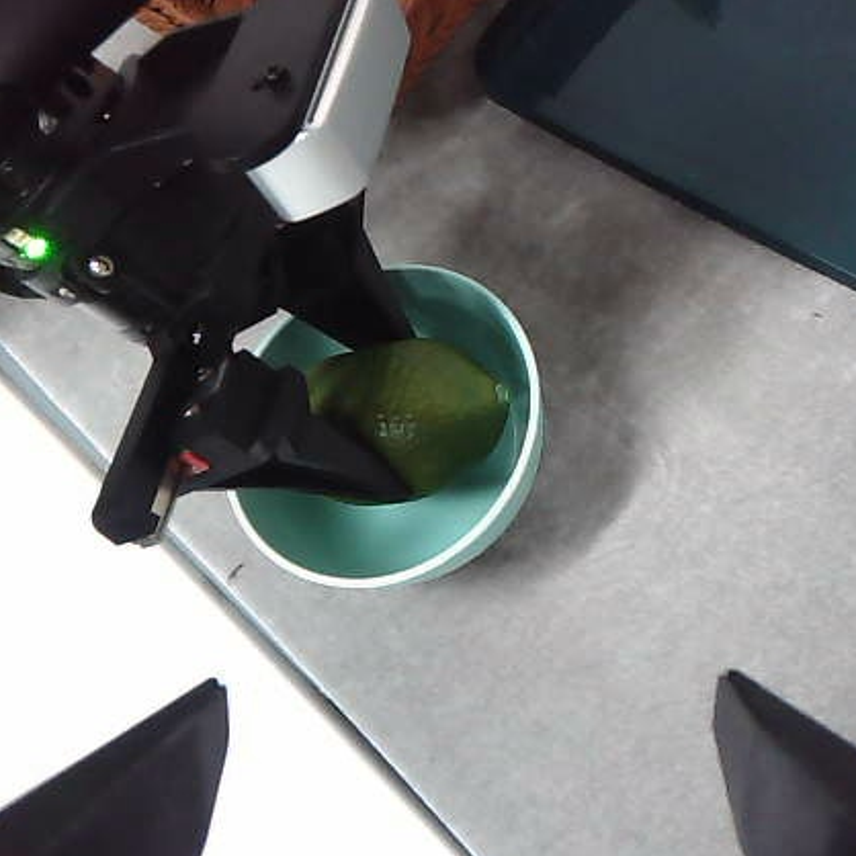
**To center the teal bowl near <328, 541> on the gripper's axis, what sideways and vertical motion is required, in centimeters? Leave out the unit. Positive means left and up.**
(+5.3, -7.1)

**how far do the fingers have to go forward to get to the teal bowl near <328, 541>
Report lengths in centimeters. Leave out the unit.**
20.5

